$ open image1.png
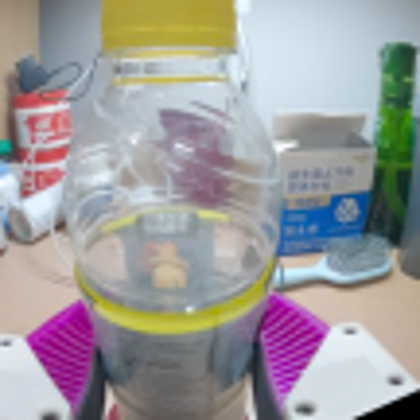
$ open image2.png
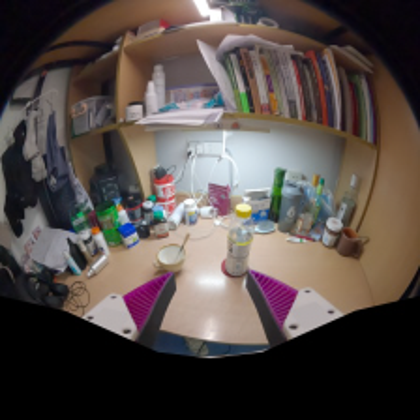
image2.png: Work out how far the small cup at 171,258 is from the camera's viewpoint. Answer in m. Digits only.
0.536
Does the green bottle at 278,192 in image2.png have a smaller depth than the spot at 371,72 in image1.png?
No.
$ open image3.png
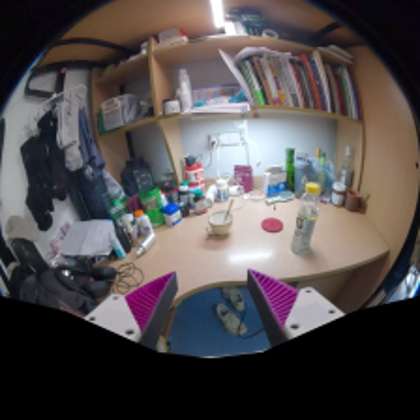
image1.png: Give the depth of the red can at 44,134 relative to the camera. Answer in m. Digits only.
0.487
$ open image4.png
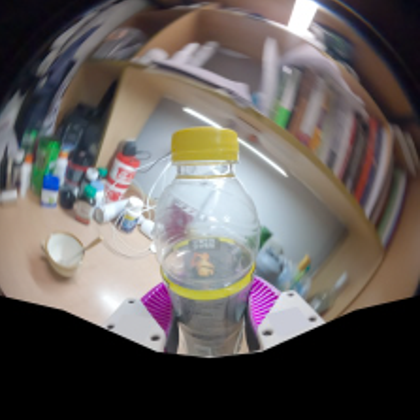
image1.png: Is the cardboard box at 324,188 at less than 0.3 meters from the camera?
No.
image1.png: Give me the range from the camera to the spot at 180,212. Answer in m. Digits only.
0.070
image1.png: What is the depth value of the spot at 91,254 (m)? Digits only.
0.077
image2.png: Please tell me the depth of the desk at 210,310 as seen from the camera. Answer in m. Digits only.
0.391
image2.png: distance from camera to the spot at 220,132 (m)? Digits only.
0.782
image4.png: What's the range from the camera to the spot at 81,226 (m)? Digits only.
0.365
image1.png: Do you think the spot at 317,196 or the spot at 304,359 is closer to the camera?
spot at 304,359
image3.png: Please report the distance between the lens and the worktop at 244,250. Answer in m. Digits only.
0.541
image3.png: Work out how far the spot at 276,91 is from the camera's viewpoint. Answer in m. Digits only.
0.509
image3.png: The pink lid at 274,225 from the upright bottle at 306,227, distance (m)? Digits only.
0.206
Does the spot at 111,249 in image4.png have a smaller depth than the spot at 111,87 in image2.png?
Yes.
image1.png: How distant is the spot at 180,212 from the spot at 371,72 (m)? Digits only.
0.570
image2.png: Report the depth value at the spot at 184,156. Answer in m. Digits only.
0.883
